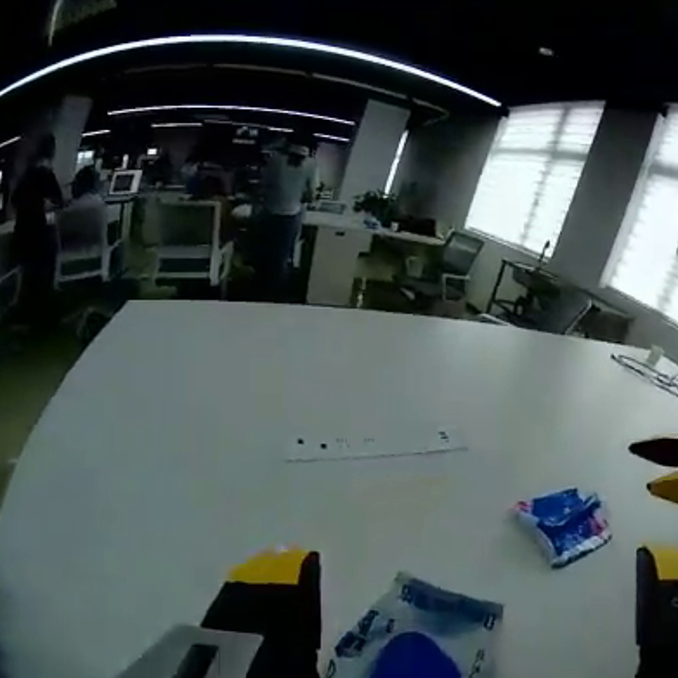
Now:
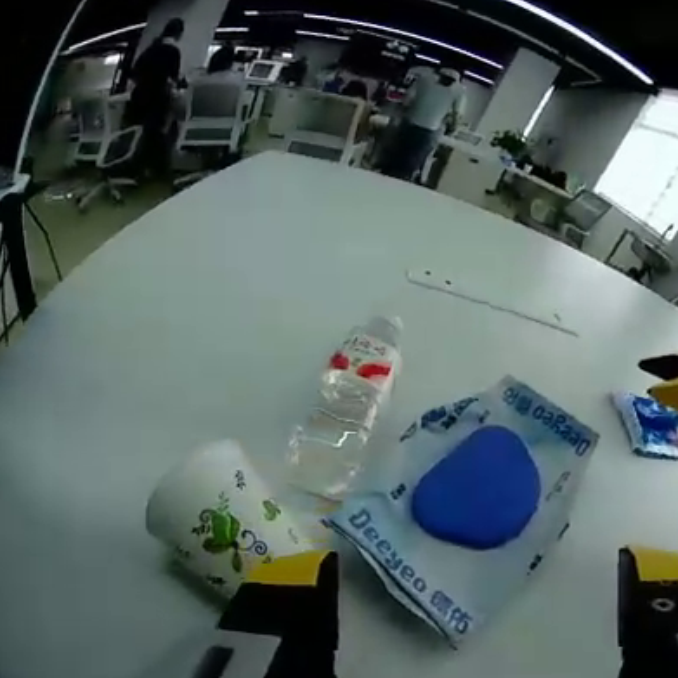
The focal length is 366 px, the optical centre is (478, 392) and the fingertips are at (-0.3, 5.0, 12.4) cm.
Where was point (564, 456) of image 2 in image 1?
[475, 636]
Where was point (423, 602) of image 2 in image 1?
out of view
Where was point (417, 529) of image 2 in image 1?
out of view
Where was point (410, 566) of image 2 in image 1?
out of view
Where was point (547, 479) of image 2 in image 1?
[464, 664]
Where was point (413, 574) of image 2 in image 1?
out of view
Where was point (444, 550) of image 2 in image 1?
out of view
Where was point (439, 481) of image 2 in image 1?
out of view
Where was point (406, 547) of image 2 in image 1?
out of view
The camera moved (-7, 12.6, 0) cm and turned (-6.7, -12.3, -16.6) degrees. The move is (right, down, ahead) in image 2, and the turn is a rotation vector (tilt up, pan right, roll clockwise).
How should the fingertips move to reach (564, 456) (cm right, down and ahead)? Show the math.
Same point in image 1: (475, 636)
Lens distortion: too large to triangulate
Depth by eye ≈ 29.2 cm
Right of the camera ≈ 7.0 cm
Down from the camera ≈ 5.3 cm
Offset = (right, down, depth) - fingertips = (7.0, 5.3, 29.2) - (-0.3, 5.0, 12.4) = (7.3, 0.3, 16.8) cm
Between the fingers? no
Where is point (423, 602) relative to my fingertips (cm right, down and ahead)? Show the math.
Same point in image 1: out of view, so can't triangulate
Depth by eye ≈ 16.8 cm
Right of the camera ≈ -2.9 cm
Down from the camera ≈ 11.0 cm
Offset = (right, down, depth) - fingertips = (-2.9, 11.0, 16.8) - (-0.3, 5.0, 12.4) = (-2.6, 6.0, 4.4) cm
Between the fingers? no
